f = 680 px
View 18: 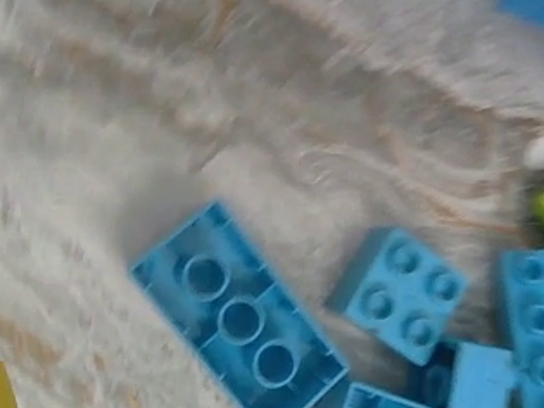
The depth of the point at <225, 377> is 7.9 in.
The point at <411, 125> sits 9.3 in from the camera.
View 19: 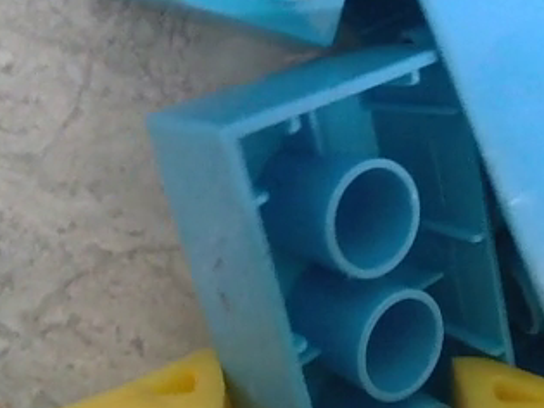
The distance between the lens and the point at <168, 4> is 3.2 in.
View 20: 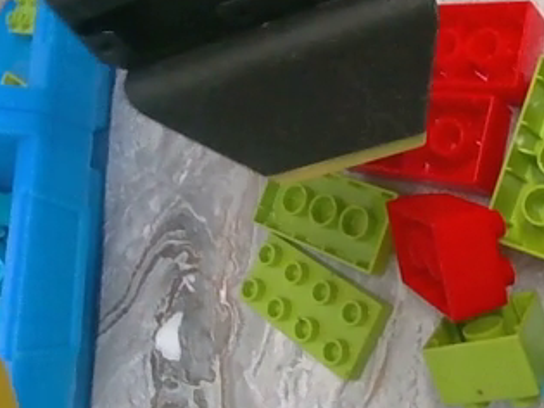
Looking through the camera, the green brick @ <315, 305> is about 10.6 in away.
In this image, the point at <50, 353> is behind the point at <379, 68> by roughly 8.0 in.
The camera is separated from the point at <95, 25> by 4.8 in.
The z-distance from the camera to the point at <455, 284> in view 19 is 3.3 in.
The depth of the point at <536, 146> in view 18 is 9.8 in.
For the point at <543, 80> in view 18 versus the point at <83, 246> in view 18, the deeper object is the point at <543, 80> in view 18.
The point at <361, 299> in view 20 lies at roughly 10.0 in from the camera.
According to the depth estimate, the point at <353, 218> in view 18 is 9.1 in from the camera.
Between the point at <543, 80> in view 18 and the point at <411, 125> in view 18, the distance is 2.4 in.
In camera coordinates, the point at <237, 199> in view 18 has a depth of 8.7 in.
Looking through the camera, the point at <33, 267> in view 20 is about 12.7 in away.
